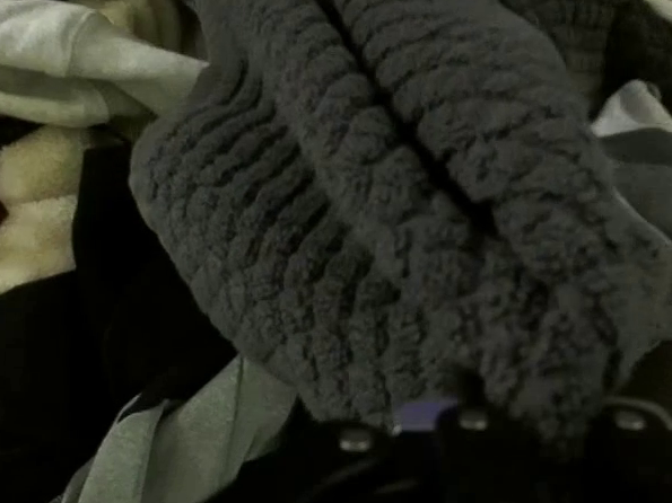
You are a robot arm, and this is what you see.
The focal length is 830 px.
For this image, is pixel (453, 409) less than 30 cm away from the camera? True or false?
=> True
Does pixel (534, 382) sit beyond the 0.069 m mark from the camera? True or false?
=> True
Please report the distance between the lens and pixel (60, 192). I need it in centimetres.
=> 45.5 cm
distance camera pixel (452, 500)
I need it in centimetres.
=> 10.2 cm
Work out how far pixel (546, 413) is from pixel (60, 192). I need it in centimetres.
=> 37.8 cm
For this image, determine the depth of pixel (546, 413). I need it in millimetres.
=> 129 mm
